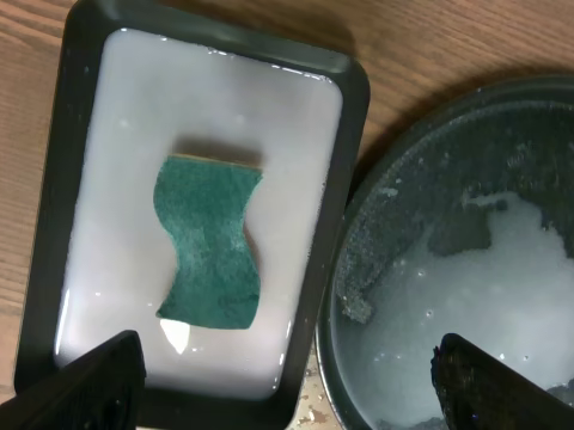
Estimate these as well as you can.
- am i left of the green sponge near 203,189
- No
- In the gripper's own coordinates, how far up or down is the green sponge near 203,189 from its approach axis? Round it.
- Down 1 in
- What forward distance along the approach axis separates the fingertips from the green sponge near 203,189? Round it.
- 7 in
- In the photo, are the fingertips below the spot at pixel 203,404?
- No
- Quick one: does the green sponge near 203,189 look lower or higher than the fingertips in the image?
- Higher
